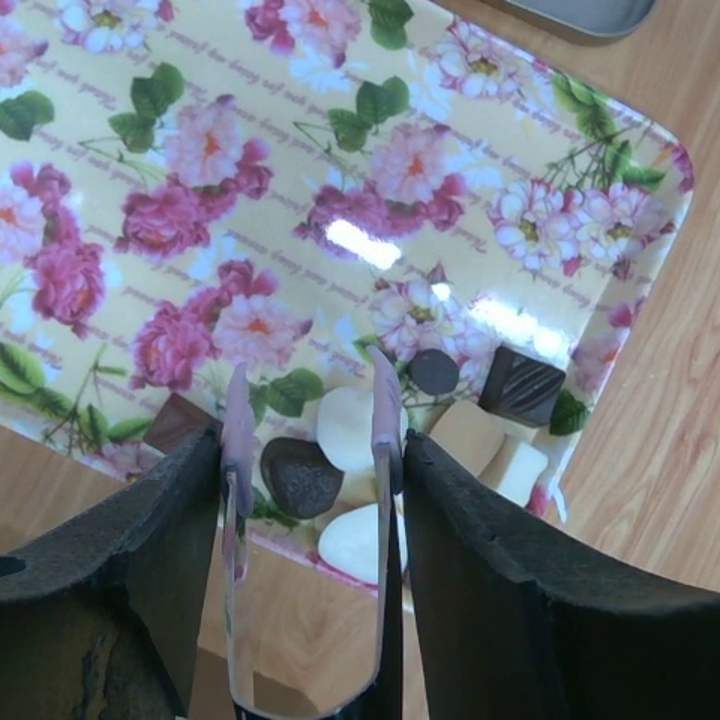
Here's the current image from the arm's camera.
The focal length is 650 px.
how wide the chocolate located at (524, 381) is in inches? Round it. -> 1 in.
How far is the chocolate located at (524, 381) from the floral tray located at (267, 183) in inches? Round it. -> 5 in.
